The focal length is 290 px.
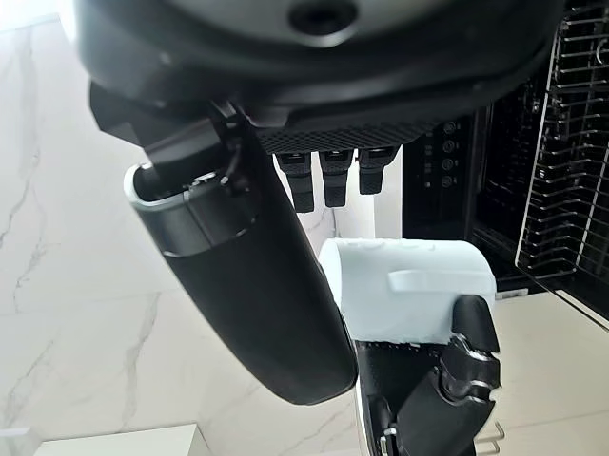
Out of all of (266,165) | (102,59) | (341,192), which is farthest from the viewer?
(341,192)

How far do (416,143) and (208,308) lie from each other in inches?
15.62

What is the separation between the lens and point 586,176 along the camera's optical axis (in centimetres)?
42.6

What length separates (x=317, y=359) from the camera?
0.302 ft

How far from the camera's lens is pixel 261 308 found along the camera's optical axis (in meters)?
0.077

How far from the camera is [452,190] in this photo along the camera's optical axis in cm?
42.7

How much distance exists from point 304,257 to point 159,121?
4.8 cm

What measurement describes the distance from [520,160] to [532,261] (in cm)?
17.7

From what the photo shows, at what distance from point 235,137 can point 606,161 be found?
584mm

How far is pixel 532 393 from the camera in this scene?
1.957 ft

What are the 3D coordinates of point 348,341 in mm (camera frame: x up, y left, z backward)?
(-38, -16, -102)

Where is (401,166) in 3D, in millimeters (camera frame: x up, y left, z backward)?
(94, -131, -386)

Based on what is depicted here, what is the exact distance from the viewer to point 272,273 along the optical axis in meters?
0.075

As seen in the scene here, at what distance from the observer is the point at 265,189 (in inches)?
2.78

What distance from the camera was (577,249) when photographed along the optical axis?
46.2 cm

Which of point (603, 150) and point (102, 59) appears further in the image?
point (603, 150)

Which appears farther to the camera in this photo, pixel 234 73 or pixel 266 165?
pixel 266 165

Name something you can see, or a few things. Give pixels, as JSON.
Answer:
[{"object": "mug", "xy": [409, 285]}]
